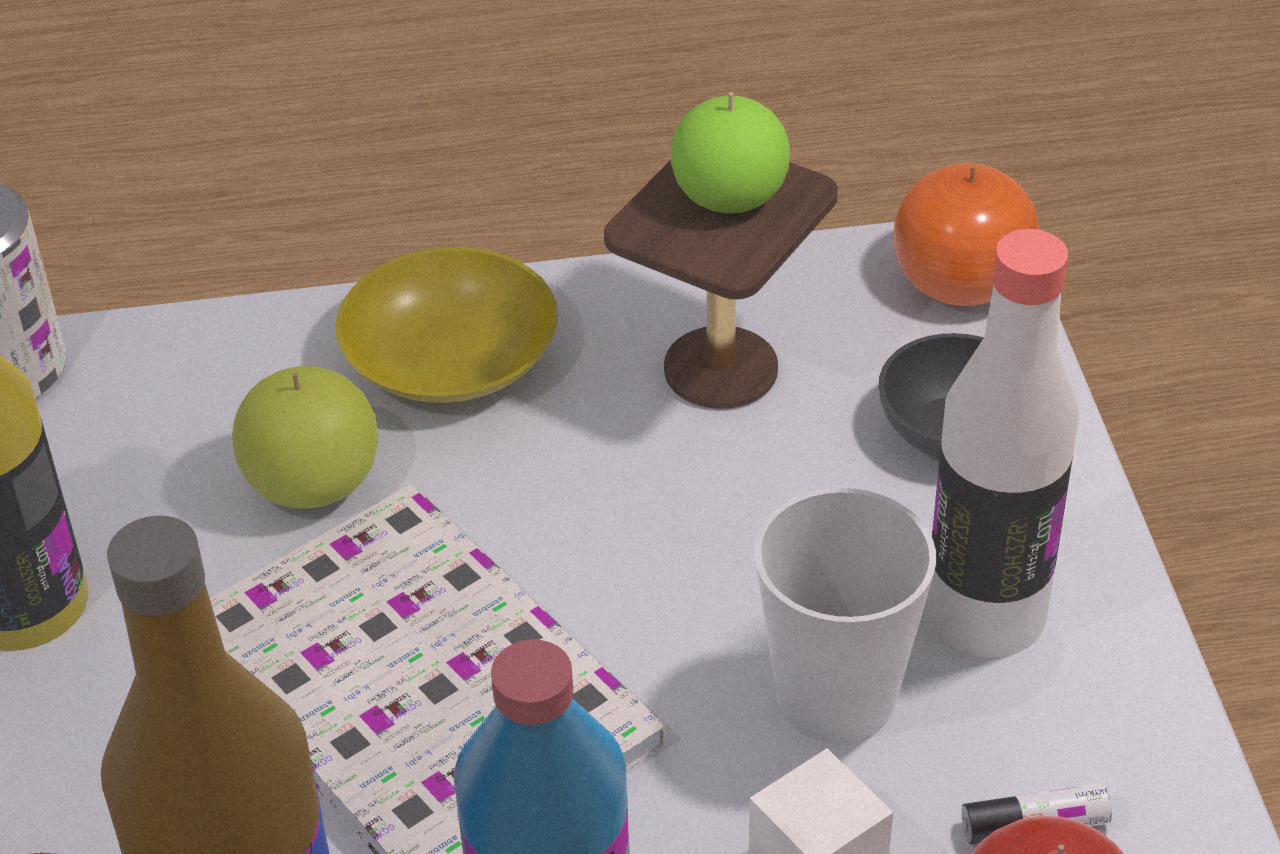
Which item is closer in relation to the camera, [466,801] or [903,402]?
[466,801]

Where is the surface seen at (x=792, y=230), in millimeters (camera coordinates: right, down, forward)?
(77, -100, 1172)

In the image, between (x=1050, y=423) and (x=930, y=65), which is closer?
(x=1050, y=423)

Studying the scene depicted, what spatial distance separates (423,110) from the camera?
98.80 inches

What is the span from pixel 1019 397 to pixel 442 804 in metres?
0.32

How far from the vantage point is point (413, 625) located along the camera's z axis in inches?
44.07

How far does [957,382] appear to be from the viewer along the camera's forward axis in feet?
3.40

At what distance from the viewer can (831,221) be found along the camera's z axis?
236.1 centimetres

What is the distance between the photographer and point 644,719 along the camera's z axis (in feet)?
3.53

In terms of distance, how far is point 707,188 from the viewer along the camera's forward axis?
1152 mm

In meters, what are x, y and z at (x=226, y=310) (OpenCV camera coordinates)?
(-0.235, -0.066, 1.310)

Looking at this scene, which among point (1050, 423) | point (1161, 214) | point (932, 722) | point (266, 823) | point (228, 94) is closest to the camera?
point (266, 823)

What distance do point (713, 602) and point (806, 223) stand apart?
19.9cm

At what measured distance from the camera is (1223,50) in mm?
2559

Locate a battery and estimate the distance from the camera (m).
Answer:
[1053,802], 1.034 m

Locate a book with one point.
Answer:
[401, 664]

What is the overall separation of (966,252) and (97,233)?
1344 mm

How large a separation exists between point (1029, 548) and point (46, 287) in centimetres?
54.3

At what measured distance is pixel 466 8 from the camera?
104.21 inches
